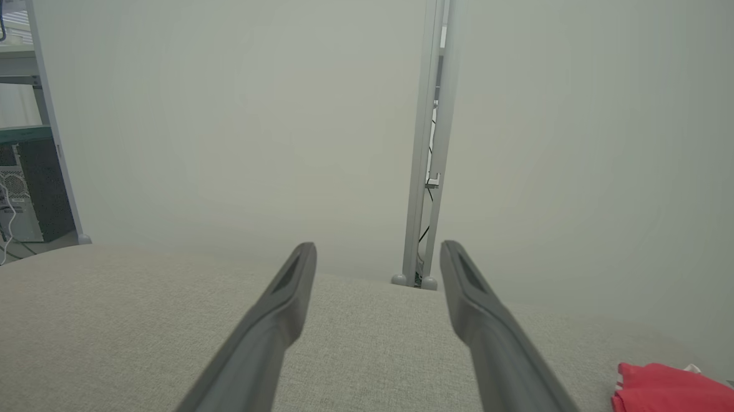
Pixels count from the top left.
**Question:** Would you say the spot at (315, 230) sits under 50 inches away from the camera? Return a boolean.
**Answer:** true

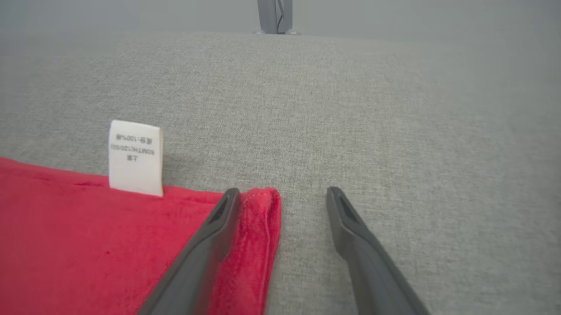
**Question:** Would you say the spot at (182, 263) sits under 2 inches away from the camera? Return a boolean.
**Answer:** false

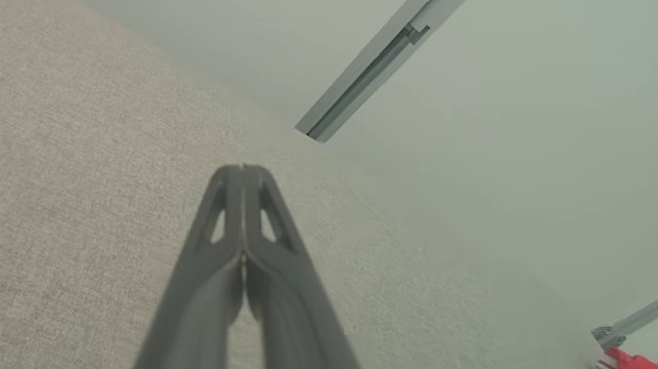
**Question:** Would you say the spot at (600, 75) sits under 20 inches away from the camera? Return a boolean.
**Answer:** false

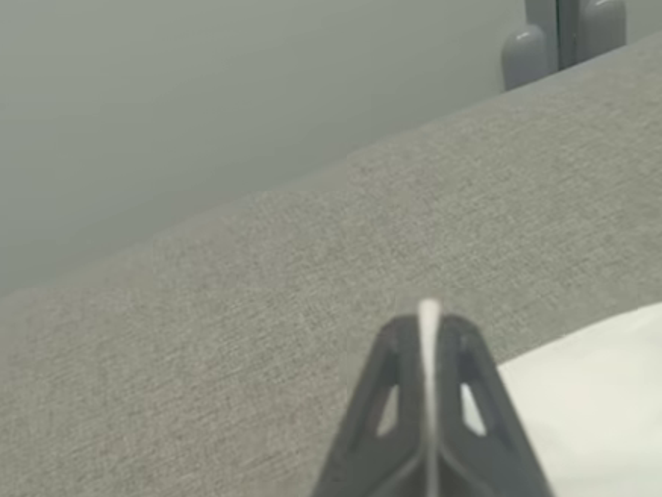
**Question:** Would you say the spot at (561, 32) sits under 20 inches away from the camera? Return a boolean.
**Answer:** false

